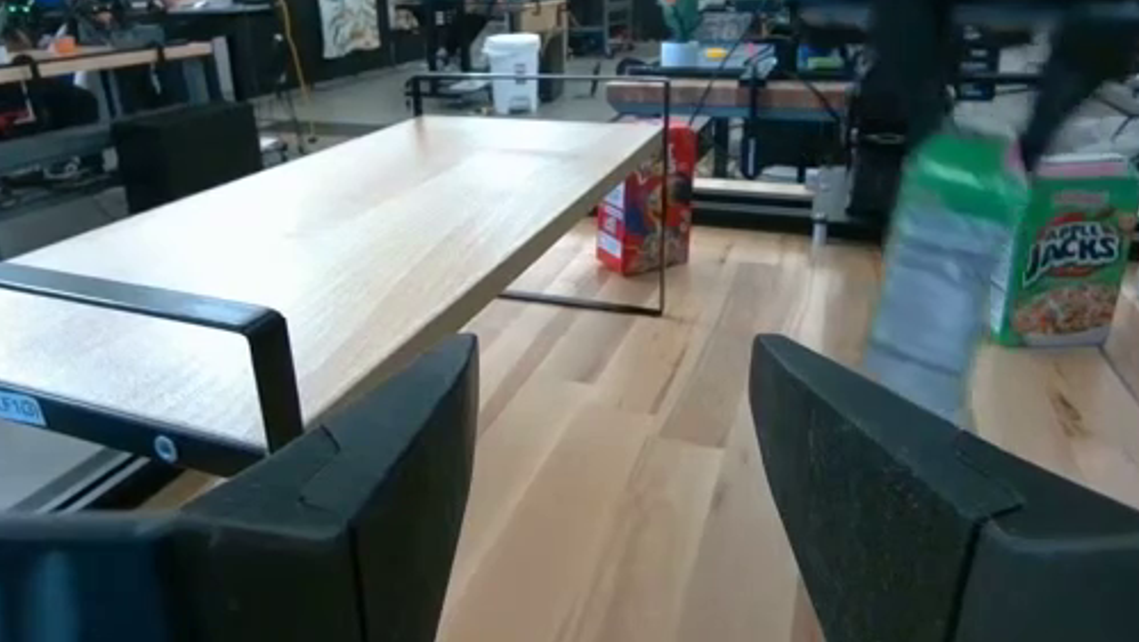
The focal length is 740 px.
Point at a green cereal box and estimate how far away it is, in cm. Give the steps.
Position in the image: (1062, 261)
Opposite edges: (1044, 345), (1085, 155)
Size in pixels = √((1085 - 1044)² + (345 - 155)²) = 194 px
Physical size ≈ 13.1 cm
Distance from the camera = focal length × physical size / size in pixels = 740 × 13.1 / 194 = 50.0 cm
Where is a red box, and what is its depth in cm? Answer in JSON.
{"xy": [631, 222], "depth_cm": 63.2}
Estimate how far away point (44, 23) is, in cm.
240.7
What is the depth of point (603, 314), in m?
0.573
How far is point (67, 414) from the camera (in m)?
0.188
